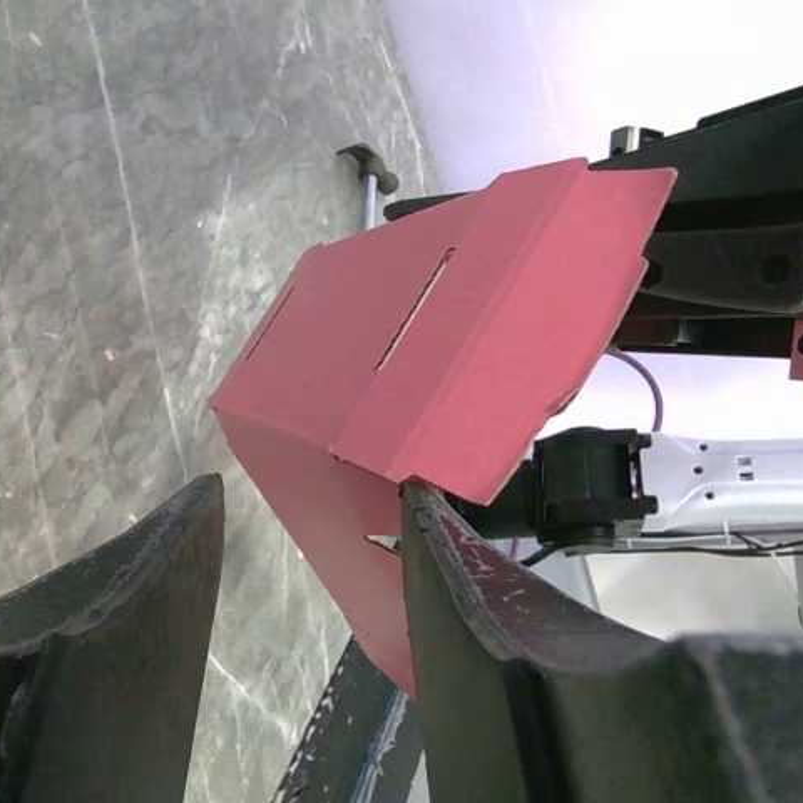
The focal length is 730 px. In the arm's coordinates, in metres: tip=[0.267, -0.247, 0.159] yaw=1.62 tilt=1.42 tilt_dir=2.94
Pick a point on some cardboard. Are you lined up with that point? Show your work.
Cardboard: at (439, 325)
Going straight down, the gripper lands at: (311, 490)
Error right in the picture ~ 0.006 m
Error up in the picture ~ 0.034 m
Picture right, in the arm's axes = (cos(yaw), sin(yaw)) = (cos(1.62), sin(1.62)) = (-0.049, 0.999)
Picture up, in the arm's axes = (-sin(yaw), cos(yaw)) = (-0.999, -0.049)
Move = error right * picture right + error up * picture up = 0.006 * (-0.049, 0.999) + 0.034 * (-0.999, -0.049) = (-0.034, 0.004) m
Target = tip + move = (0.267, -0.247) + (-0.034, 0.004) = (0.233, -0.243) m
Length of the move = sqrt((-0.034)**2 + 0.004**2) = 0.034 m
Lined up (within 0.02 m)? 0.034 >= 0.02, so no
